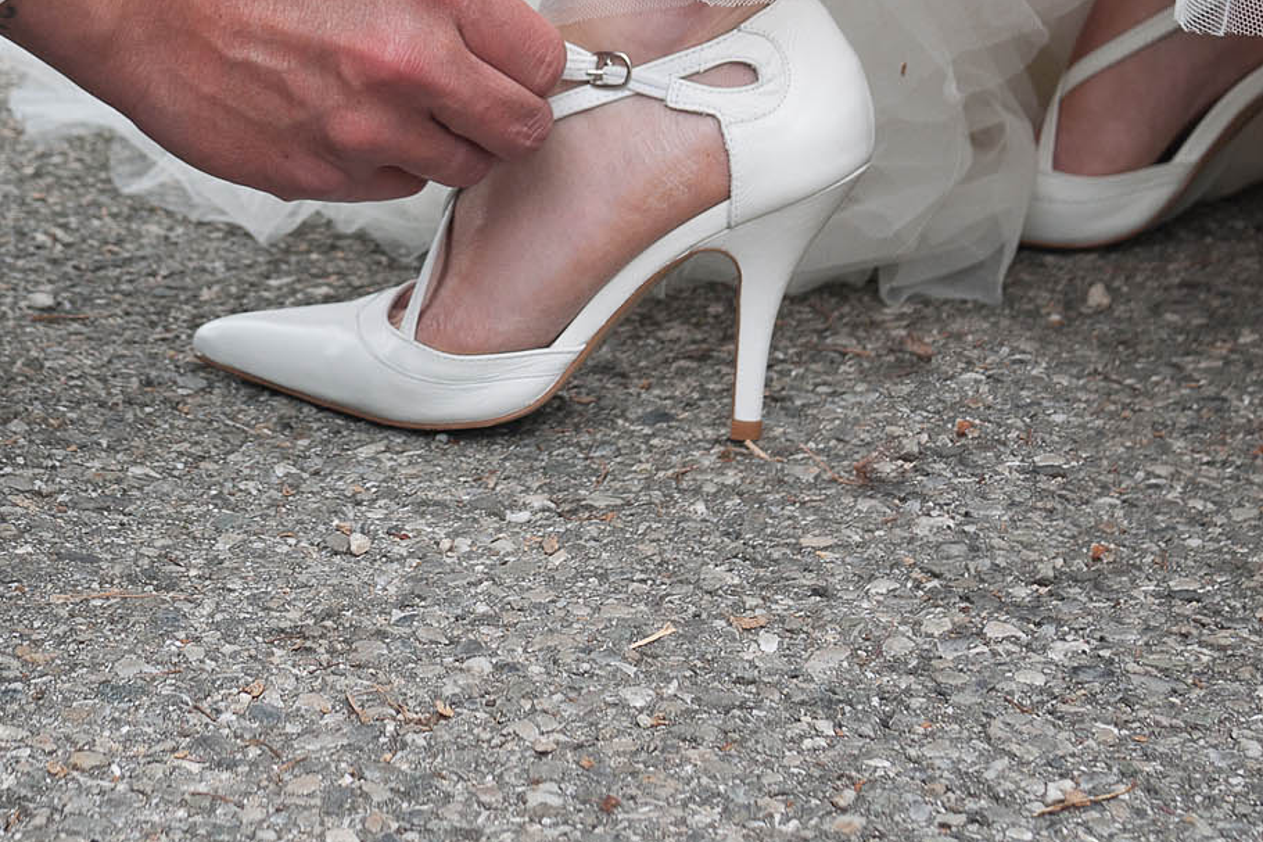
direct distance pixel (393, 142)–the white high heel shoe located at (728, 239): 118 mm
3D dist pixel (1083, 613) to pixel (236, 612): 233 mm
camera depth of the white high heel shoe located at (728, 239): 940 mm
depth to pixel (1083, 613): 838 mm
